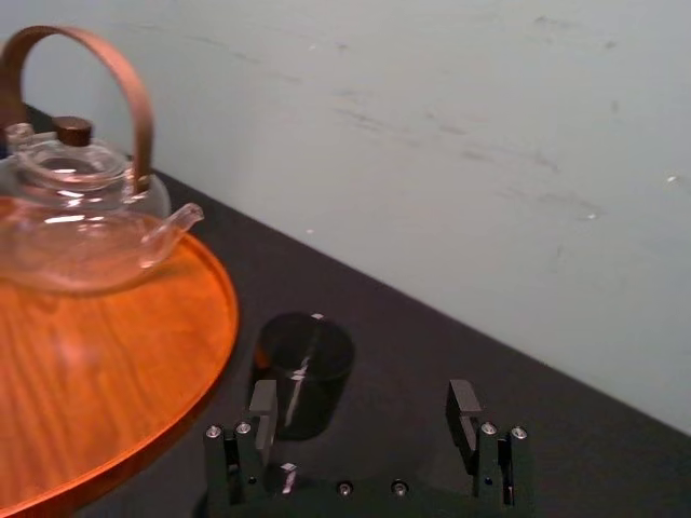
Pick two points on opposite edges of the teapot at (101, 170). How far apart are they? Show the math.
True size ≈ 18.3 cm
Edges: (101, 39), (101, 290)
Apparent size = 290 − 39 = 251 px
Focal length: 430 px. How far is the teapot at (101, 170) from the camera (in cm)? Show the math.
Distance from the camera = focal length × true size / apparent size = 430 × 18.3 / 251 = 31.4 cm
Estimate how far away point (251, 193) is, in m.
0.54
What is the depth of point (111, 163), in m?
0.34
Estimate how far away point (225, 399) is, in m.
0.29
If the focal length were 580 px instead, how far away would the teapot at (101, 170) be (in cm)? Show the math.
Distance from the camera = focal length × true size / apparent size = 580 × 18.3 / 251 = 42.3 cm
